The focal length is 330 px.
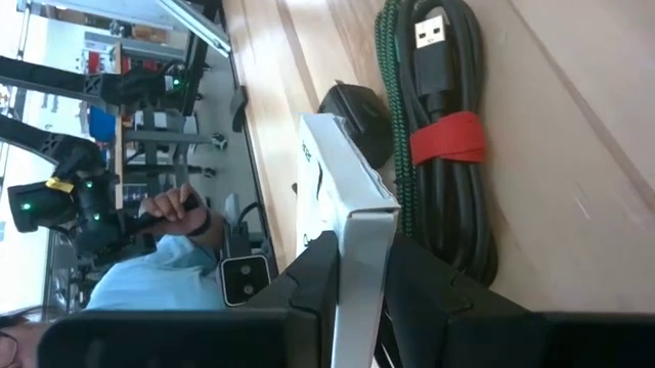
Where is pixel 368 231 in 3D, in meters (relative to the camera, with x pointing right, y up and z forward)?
(0.011, -0.012, 0.089)

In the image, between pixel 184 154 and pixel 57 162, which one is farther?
pixel 184 154

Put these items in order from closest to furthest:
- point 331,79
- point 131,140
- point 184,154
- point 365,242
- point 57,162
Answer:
point 365,242, point 331,79, point 57,162, point 131,140, point 184,154

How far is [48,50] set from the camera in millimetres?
3713

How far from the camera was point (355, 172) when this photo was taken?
10.6 centimetres

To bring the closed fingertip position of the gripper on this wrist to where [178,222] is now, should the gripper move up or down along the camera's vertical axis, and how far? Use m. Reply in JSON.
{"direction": "down", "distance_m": 0.044}

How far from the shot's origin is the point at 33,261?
3.053 m

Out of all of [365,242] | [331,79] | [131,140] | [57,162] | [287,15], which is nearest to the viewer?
[365,242]

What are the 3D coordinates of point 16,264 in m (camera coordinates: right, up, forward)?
(-2.805, -0.689, 2.976)

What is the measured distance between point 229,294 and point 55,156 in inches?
17.32

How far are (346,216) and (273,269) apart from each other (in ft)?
0.826

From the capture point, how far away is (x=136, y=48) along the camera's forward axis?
3560 millimetres

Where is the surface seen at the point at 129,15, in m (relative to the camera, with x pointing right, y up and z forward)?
(-1.967, 1.700, 3.262)

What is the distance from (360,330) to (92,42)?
4.773 m

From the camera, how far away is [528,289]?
127 millimetres

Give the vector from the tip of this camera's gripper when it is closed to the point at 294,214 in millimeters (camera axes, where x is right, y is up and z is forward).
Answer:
(-41, -5, 185)

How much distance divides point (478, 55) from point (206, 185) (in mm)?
4174

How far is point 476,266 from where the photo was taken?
127 millimetres

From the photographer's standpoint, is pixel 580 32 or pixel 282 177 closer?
pixel 580 32

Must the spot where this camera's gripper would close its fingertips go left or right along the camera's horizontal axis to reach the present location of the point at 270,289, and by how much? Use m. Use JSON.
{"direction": "left", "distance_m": 0.022}

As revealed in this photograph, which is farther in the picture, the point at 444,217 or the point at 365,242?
the point at 444,217

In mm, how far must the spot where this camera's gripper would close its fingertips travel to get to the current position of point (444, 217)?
44

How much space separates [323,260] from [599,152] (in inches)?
3.83

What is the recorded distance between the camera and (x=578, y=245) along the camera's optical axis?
11.3 centimetres

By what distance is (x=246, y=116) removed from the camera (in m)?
0.404

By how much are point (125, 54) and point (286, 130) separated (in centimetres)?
411.3

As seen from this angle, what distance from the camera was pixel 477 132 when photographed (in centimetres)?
12.9
